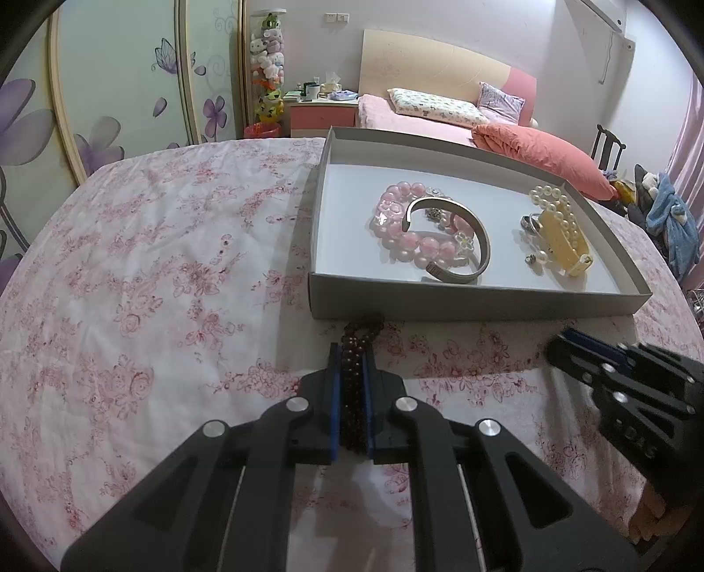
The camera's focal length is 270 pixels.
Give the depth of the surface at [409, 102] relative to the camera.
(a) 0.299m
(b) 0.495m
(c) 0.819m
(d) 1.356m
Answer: d
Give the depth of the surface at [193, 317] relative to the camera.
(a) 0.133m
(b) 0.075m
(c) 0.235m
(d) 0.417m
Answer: a
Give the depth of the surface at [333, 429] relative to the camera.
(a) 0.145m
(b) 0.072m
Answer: b
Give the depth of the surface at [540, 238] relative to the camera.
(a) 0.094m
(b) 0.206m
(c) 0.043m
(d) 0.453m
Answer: b
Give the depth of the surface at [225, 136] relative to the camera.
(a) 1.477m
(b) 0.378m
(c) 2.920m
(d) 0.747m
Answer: a
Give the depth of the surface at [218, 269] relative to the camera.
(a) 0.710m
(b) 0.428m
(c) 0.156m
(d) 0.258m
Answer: c
